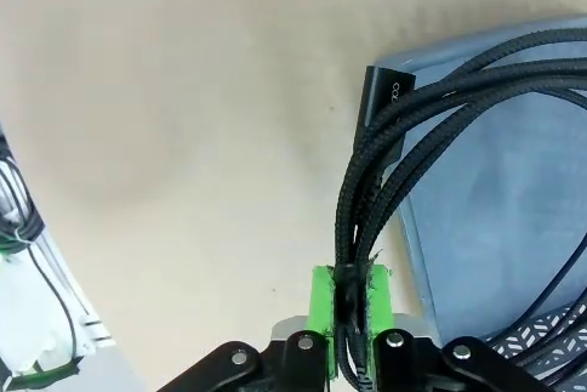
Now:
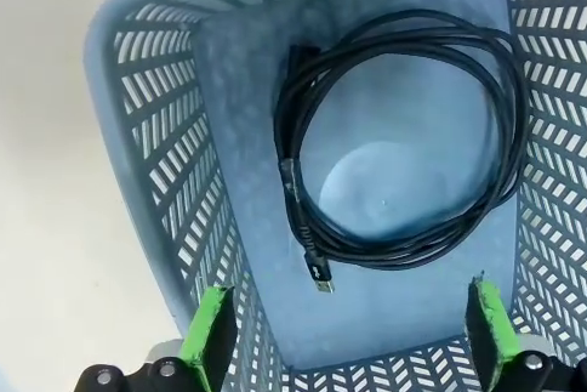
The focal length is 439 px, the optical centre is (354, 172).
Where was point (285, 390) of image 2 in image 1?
hidden
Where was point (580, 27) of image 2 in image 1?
out of view
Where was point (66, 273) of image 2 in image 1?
[238, 287]
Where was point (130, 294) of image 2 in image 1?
[301, 298]
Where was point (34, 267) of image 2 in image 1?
[205, 286]
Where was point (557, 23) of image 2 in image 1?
out of view
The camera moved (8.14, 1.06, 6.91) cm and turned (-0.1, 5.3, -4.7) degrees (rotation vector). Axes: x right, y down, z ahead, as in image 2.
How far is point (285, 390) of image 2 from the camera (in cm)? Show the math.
In image 1: hidden, so can't triangulate
Estimated depth ≈ 32.0 cm
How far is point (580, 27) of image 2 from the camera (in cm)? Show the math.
In image 1: out of view, so can't triangulate
Estimated depth ≈ 19.8 cm
